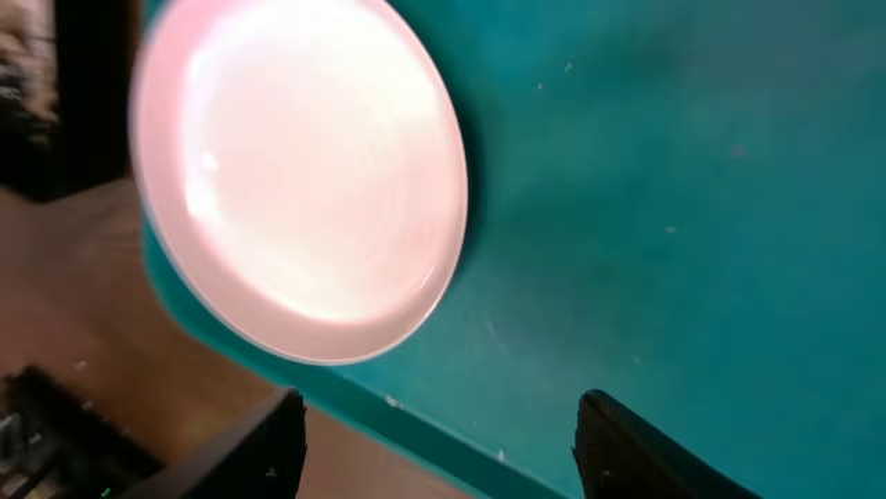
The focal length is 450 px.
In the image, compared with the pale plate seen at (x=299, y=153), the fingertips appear lower.
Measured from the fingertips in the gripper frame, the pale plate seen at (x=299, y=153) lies 6.9 centimetres to the left, 2.2 centimetres up and 14.6 centimetres forward.
